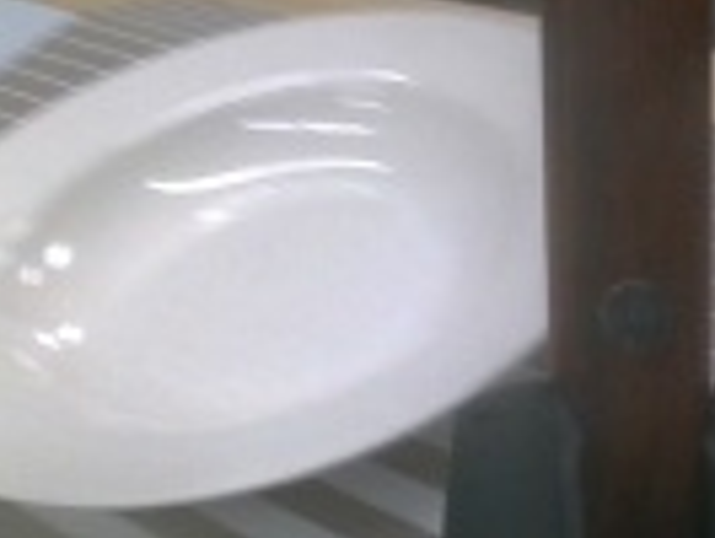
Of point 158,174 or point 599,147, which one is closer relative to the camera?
point 599,147

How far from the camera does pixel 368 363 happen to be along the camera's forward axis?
307 millimetres

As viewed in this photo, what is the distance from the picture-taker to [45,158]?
0.386m

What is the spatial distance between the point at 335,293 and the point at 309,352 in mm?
25

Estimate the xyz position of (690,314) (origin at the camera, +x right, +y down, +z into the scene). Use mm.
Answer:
(25, 3, 86)

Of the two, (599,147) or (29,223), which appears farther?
(29,223)

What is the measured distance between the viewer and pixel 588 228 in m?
0.087

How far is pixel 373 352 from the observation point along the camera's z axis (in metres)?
0.310

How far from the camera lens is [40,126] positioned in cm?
39.6

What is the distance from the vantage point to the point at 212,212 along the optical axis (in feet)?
1.251

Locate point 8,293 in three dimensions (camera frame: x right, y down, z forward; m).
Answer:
(-0.097, 0.008, 0.350)

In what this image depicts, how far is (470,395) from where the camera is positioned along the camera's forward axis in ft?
0.805

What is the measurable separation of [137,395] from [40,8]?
0.961ft

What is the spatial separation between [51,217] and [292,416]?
13.2cm

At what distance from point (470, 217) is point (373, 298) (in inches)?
1.45

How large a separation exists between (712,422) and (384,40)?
316mm

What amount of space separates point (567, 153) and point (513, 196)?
0.238 meters

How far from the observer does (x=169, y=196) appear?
386 mm

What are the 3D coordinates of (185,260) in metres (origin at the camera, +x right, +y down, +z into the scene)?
(-0.050, -0.001, 0.367)

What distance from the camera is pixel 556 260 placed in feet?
0.293
